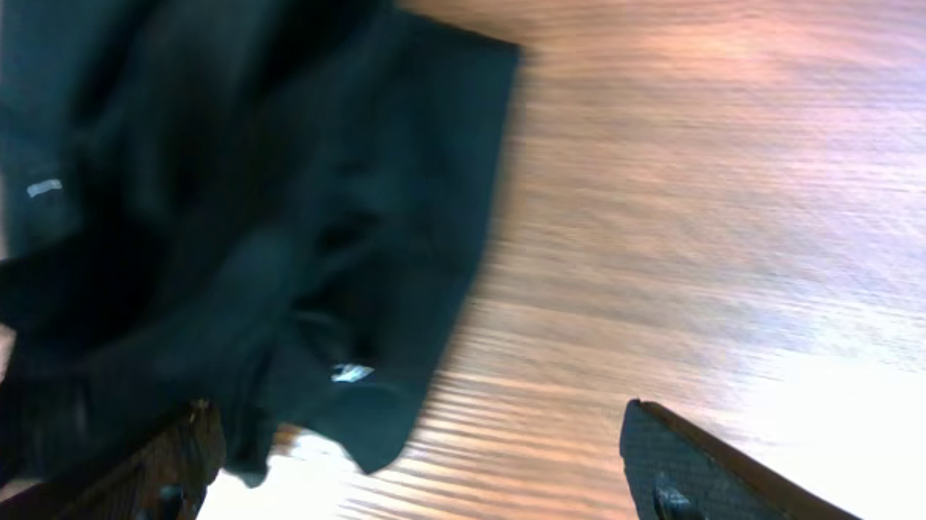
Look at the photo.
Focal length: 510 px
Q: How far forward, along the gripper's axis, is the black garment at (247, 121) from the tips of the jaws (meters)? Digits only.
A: 0.118
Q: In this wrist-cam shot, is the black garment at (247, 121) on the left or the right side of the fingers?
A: left
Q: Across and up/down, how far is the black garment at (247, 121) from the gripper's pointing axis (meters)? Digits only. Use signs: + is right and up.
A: (-0.066, 0.032)
